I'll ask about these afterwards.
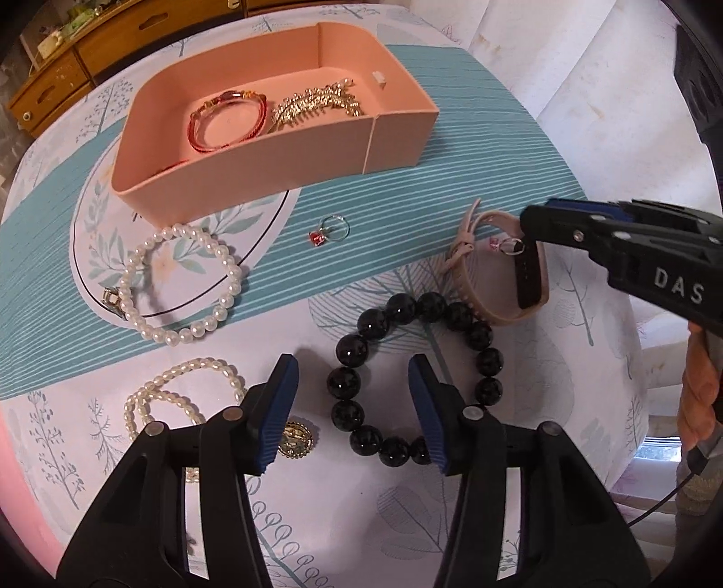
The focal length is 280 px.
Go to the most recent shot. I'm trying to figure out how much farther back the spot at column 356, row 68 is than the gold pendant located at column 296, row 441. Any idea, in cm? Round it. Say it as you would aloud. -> six centimetres
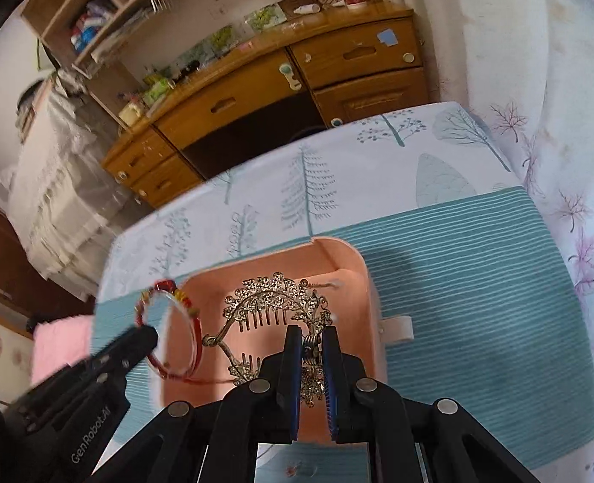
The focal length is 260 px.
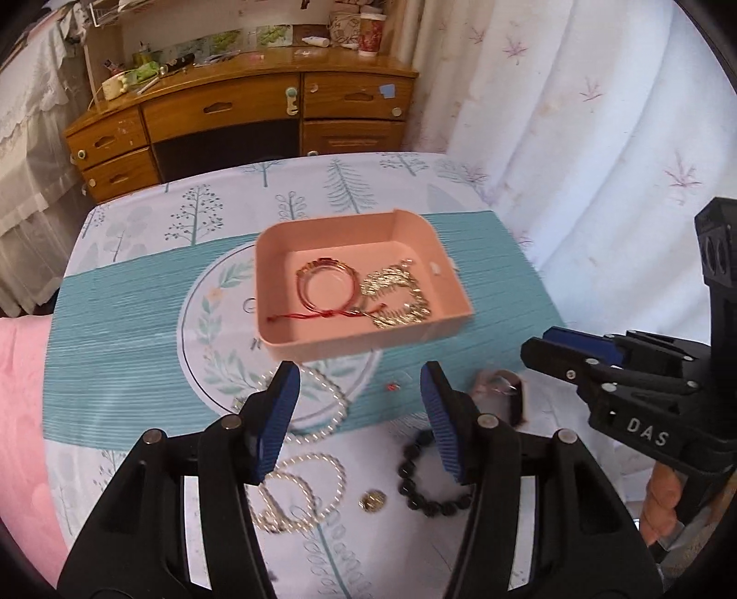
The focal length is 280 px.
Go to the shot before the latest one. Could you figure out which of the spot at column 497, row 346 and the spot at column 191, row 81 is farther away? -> the spot at column 191, row 81
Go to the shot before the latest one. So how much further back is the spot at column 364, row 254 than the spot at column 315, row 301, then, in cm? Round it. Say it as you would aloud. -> nine centimetres
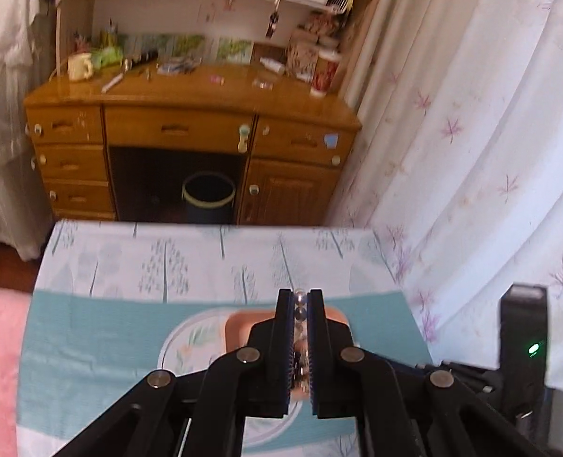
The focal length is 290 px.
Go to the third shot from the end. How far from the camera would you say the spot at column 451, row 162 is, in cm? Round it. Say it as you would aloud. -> twenty-two centimetres
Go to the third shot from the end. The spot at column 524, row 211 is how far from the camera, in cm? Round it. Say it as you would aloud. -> sixteen centimetres
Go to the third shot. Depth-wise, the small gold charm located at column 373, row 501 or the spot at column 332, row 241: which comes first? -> the small gold charm located at column 373, row 501
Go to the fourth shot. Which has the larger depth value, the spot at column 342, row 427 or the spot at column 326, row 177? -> the spot at column 326, row 177
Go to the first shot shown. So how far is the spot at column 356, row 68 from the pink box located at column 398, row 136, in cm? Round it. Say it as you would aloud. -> eleven centimetres
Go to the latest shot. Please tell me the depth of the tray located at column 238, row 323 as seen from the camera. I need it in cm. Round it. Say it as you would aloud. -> forty-two centimetres
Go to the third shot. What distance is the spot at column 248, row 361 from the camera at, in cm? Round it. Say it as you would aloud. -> twenty-three centimetres
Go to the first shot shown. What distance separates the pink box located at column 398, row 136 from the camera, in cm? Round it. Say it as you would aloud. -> thirteen centimetres
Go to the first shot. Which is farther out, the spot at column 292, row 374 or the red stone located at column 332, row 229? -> the red stone located at column 332, row 229
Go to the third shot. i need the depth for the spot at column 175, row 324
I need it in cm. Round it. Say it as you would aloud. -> twenty-four centimetres
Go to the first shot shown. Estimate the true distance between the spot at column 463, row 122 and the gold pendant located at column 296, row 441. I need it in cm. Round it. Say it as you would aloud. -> twenty-five centimetres
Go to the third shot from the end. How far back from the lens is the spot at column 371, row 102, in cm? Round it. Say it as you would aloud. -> sixty-eight centimetres
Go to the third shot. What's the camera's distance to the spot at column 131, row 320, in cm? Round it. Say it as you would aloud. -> twenty-three centimetres
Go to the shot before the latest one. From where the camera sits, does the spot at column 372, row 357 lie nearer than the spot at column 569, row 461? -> no
